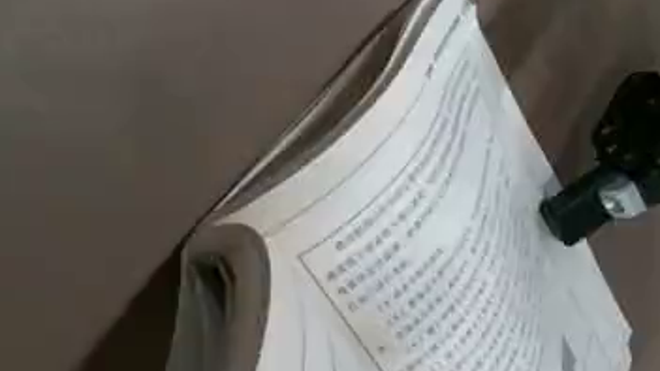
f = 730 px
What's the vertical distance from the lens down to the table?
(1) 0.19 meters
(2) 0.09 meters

1

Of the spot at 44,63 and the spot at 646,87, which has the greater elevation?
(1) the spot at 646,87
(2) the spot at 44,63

1

